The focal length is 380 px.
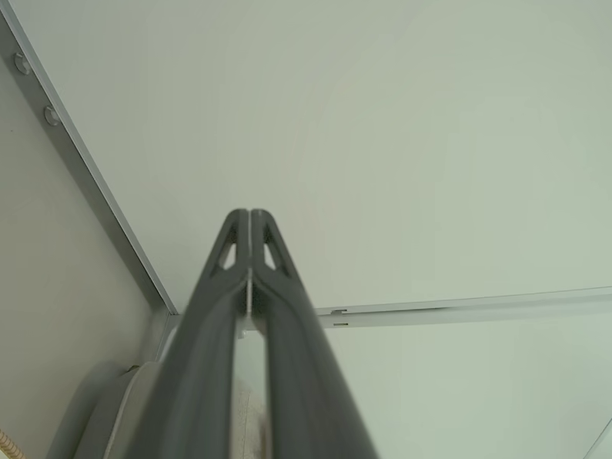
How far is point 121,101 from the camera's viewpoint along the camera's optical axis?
1.845 feet

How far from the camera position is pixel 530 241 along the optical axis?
29.39 inches

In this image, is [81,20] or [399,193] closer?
[81,20]

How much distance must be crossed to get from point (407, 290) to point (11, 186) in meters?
0.779

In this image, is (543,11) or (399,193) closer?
(543,11)

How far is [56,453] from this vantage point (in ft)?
1.885

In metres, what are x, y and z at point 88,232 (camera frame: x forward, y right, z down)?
(0.702, -0.441, 0.008)

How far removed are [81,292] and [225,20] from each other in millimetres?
558

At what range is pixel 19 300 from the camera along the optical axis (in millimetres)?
527

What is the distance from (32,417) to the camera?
53.3 cm

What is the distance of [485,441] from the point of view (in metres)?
1.199

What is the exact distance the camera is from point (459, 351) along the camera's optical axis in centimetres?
94.8

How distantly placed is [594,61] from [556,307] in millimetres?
507

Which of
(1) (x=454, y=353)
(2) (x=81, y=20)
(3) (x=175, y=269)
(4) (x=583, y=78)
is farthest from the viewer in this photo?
(1) (x=454, y=353)

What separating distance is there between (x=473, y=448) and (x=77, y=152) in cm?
135.4

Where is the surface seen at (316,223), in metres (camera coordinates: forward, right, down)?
(0.731, 0.018, -0.012)

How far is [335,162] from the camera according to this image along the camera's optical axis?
647 mm

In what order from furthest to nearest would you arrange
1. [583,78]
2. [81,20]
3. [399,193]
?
1. [399,193]
2. [583,78]
3. [81,20]

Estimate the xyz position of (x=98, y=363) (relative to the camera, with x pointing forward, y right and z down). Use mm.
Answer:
(702, -410, 271)

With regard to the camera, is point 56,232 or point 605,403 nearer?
point 56,232

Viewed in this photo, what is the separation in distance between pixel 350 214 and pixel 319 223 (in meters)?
0.061

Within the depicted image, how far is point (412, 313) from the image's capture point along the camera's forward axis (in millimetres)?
896

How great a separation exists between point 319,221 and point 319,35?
13.16 inches
